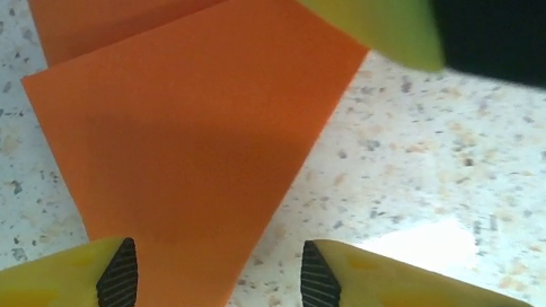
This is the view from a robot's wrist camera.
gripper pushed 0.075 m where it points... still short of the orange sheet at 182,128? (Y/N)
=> N
